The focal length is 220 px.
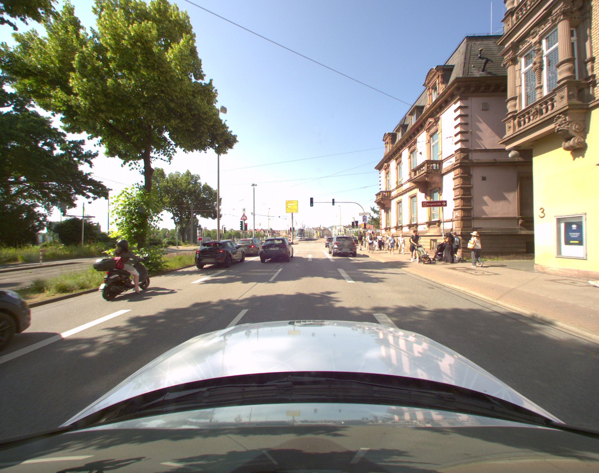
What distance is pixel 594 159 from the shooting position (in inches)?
271

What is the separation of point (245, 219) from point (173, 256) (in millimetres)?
13184

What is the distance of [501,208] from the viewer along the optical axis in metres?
13.0

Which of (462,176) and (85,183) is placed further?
(85,183)

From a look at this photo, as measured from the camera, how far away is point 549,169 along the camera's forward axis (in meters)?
8.15

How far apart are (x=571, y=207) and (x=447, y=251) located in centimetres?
482

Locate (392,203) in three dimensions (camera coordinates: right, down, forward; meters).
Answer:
(9.58, -3.41, 24.20)

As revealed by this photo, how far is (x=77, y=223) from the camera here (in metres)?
29.4

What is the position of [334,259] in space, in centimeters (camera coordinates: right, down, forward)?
(193, 153, 1401)

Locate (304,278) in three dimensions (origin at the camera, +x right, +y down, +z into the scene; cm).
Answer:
(2, 153, 796)

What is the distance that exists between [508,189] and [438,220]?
382cm

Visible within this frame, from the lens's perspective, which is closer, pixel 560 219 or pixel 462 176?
pixel 560 219

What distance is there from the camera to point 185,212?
4438 centimetres

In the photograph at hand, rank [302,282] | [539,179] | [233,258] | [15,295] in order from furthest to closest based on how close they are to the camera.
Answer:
[233,258]
[539,179]
[302,282]
[15,295]

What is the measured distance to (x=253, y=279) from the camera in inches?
319

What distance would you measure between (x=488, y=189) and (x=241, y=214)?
21.7 meters

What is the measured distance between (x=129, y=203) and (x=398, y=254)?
1730 centimetres

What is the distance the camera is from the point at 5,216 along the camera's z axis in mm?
19298

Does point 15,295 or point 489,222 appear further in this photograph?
point 489,222

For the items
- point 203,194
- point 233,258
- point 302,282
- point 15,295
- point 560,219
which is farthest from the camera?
point 203,194

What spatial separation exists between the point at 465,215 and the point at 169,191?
41.2m

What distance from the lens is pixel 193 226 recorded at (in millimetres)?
38281

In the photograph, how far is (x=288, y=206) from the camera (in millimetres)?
41869
